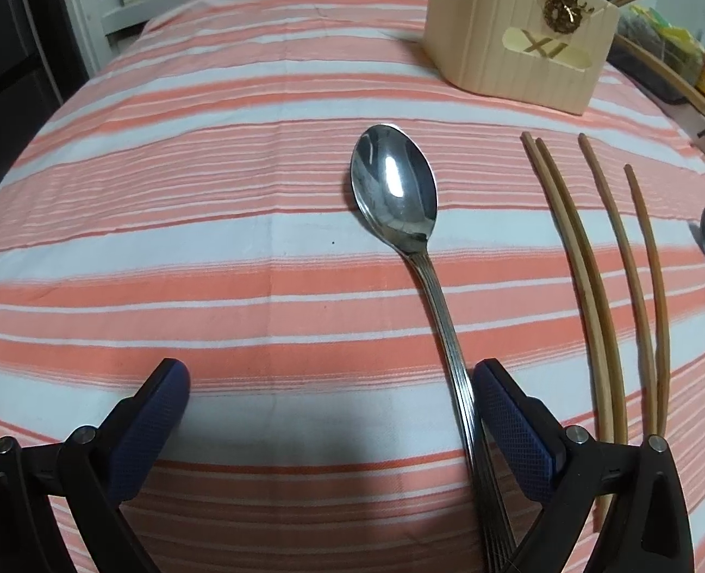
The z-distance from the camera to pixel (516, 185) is 16.9 cm.
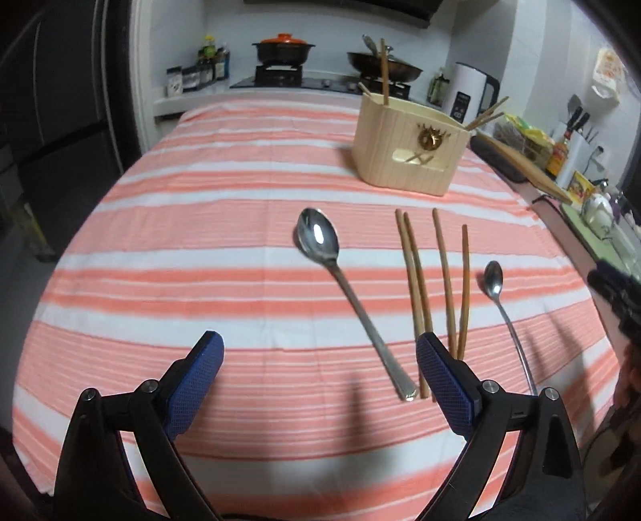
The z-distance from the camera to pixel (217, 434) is 12.5 cm.
